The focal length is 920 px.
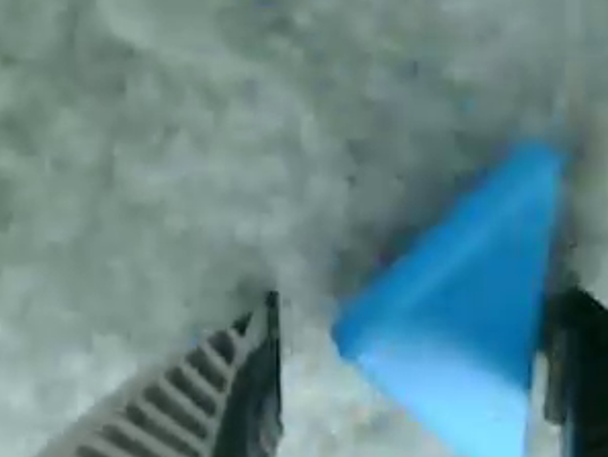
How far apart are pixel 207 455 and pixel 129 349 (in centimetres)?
2.8

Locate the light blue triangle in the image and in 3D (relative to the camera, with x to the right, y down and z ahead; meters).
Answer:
(455,310), at (0.018, 0.010, 0.107)

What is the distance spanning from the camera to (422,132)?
0.343 ft

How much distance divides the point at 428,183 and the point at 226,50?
28 millimetres

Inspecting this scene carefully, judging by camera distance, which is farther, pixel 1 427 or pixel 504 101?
pixel 1 427

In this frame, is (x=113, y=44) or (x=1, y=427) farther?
(x=1, y=427)

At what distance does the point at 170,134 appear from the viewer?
0.343ft

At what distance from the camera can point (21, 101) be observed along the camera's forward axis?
0.103 metres

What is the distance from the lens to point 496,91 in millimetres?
102

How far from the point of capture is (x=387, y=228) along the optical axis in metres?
0.111

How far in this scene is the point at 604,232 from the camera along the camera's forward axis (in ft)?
0.365

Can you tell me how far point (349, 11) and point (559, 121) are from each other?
2.8 cm

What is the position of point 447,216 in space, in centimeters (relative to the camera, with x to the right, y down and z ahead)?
(1.7, -0.1, 10.8)

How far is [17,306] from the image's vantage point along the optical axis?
0.376 feet

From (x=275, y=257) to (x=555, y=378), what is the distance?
0.122 feet

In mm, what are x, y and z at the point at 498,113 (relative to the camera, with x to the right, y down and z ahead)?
(22, -13, 104)

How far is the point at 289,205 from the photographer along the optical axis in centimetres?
10.9
